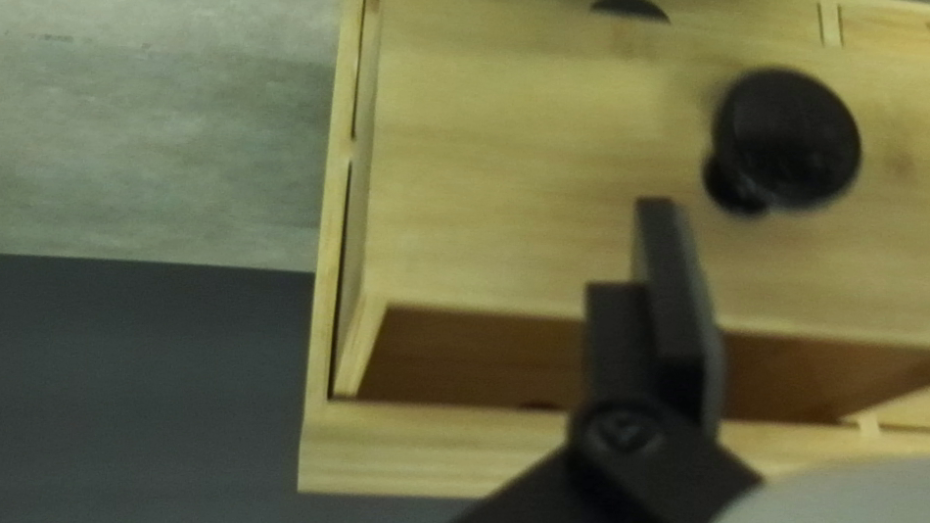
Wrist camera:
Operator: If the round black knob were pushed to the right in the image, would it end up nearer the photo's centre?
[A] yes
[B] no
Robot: B
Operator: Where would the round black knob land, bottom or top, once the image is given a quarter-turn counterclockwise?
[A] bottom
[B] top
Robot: B
